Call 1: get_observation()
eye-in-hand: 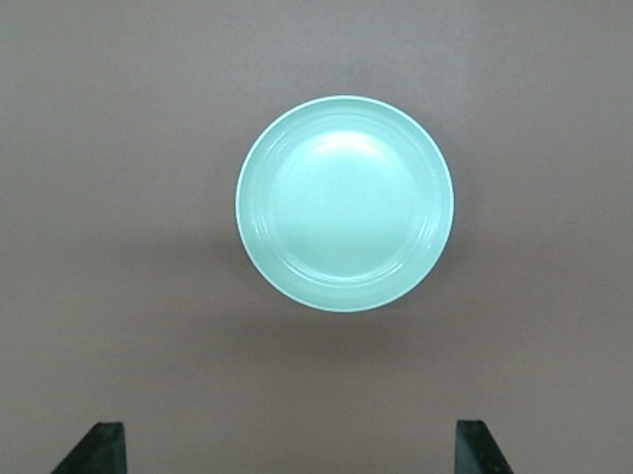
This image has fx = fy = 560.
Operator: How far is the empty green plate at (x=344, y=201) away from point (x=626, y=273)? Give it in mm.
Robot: 284
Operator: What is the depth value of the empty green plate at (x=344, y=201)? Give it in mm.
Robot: 528
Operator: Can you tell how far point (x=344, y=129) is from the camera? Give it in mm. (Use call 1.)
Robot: 515
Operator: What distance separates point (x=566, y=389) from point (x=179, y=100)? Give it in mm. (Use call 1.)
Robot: 472
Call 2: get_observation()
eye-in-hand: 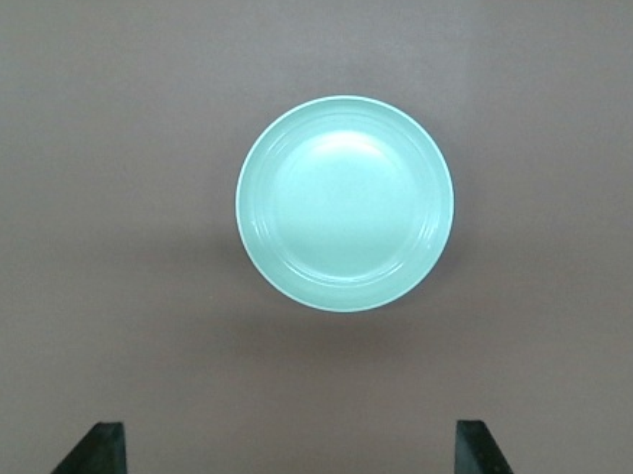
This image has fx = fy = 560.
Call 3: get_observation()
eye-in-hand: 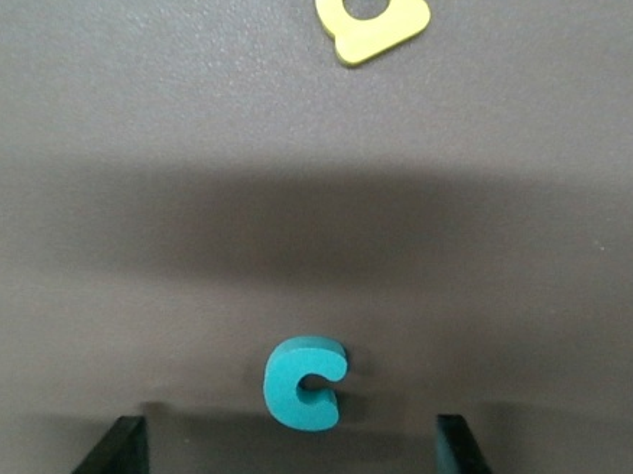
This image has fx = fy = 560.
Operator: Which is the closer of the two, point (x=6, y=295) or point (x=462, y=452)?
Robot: point (x=462, y=452)
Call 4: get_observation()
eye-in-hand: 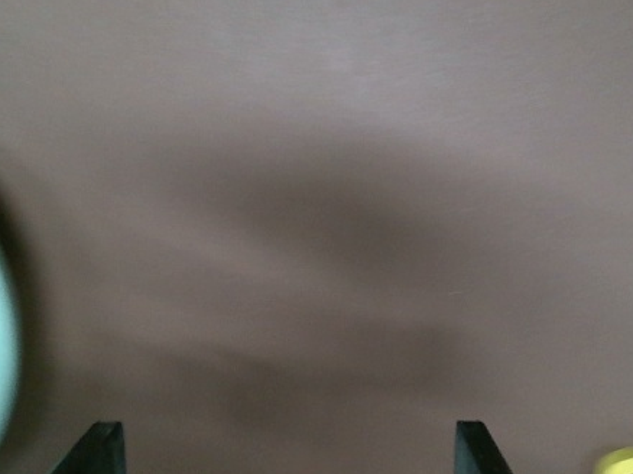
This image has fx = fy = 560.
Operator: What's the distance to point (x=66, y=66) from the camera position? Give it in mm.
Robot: 215
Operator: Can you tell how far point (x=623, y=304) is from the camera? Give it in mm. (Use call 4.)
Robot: 222
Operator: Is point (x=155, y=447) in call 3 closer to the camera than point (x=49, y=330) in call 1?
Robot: Yep.
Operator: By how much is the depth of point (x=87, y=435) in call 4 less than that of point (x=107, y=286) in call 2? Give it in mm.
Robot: 411
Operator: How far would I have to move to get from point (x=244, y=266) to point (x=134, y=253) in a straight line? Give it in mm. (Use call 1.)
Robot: 107
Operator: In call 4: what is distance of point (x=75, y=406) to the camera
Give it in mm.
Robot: 245
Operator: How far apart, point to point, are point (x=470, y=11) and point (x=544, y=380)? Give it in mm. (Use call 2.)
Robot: 365
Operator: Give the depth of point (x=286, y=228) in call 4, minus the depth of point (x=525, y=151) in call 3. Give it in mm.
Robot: 76
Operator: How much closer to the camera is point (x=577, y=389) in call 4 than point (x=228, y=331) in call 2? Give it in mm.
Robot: 326
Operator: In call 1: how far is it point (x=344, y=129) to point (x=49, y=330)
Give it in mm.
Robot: 352
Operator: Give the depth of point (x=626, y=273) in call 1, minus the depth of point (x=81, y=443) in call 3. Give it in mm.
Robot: 375
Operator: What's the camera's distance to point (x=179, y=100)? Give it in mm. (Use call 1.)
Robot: 519
